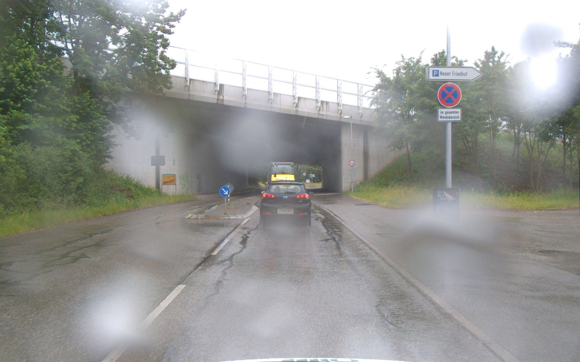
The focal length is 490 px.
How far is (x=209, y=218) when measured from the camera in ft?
61.4

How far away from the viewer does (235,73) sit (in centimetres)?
4057

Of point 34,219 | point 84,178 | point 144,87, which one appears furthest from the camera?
point 144,87

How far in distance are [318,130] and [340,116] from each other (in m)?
4.47

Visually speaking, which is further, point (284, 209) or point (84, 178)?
point (84, 178)

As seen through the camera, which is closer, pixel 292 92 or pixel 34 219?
pixel 34 219

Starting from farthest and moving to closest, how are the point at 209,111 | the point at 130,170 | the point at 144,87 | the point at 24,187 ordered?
1. the point at 209,111
2. the point at 130,170
3. the point at 144,87
4. the point at 24,187

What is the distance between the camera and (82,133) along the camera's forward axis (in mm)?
21396

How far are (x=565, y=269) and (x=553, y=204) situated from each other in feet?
56.8

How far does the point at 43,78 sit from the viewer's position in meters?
20.2

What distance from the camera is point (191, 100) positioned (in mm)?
38430

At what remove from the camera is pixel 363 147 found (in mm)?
48787

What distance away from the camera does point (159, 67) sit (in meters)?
27.6

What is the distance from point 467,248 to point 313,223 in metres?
5.90

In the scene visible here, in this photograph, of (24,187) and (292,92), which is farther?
(292,92)

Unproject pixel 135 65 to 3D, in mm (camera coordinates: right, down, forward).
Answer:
(-8477, -5734, 25908)

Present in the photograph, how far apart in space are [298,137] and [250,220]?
3938 cm

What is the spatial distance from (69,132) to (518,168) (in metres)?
40.0

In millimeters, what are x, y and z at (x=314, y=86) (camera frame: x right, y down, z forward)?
(1776, -8033, 44791)

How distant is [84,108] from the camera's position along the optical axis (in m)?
22.2

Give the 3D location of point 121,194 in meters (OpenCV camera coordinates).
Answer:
(-10.76, 0.96, 30.36)

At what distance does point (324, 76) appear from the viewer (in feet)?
149

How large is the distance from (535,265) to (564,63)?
20218mm
